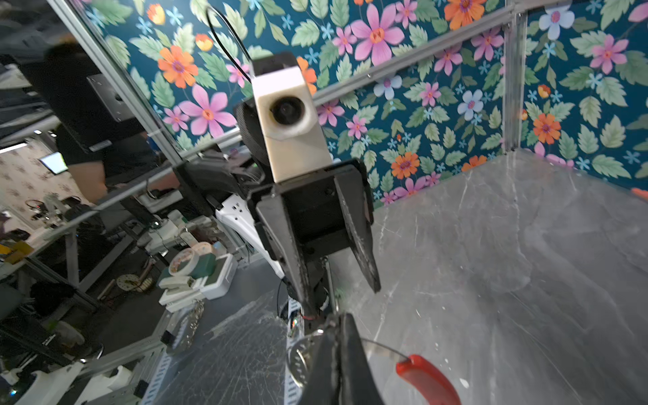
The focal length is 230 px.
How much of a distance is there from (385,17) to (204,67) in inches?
19.30

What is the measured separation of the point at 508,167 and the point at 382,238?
0.45m

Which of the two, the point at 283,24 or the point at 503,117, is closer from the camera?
the point at 283,24

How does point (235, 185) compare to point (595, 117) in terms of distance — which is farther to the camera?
point (595, 117)

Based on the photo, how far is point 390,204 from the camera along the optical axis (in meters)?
0.79

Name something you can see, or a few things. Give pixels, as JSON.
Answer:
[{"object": "red sleeve", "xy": [426, 379]}]

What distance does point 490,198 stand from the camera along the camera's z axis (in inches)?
25.28

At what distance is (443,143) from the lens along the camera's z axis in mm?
796

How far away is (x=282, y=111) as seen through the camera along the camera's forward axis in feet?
0.45

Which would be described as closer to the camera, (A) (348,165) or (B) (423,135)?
(A) (348,165)

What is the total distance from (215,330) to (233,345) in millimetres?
92

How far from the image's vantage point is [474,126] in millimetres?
784

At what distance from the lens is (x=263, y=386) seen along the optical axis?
18.34 inches

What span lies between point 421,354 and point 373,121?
23.01 inches

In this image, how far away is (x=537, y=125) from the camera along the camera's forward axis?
0.71 metres

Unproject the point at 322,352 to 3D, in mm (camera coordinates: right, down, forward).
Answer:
(-5, 46, 71)

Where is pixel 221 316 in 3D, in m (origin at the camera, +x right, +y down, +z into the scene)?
(-0.342, 0.328, 0.653)

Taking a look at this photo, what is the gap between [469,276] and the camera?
49.5cm
